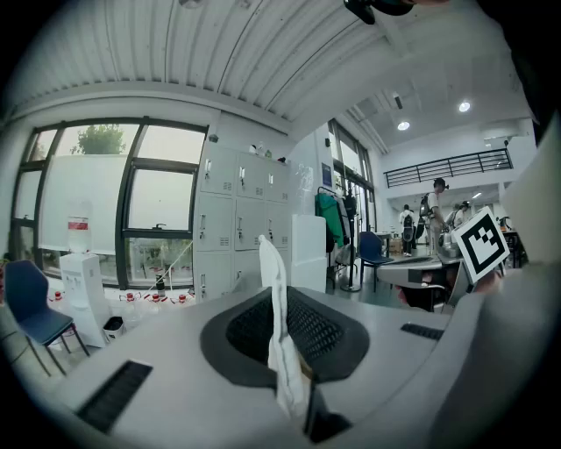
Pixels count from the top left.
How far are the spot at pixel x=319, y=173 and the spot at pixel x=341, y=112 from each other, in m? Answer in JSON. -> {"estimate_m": 1.16}
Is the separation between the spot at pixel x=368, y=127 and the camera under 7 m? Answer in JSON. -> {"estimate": true}
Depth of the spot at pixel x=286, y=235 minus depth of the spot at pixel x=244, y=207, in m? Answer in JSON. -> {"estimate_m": 0.23}
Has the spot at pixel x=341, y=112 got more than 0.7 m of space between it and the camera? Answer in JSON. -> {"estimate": true}
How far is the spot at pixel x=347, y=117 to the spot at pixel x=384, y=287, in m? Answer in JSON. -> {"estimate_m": 5.17}
